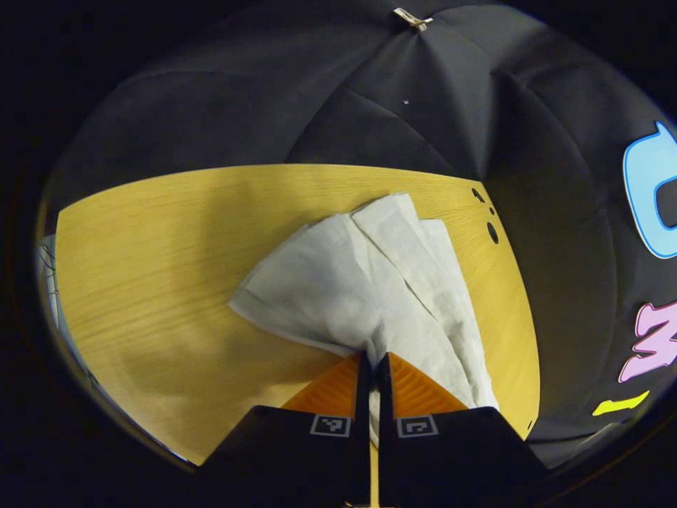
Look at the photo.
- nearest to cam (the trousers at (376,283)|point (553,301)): trousers at (376,283)
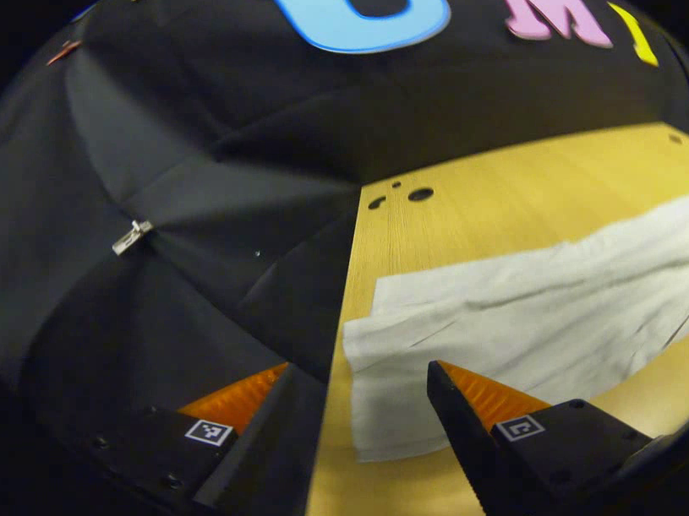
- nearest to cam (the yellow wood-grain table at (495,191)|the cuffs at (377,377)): cuffs
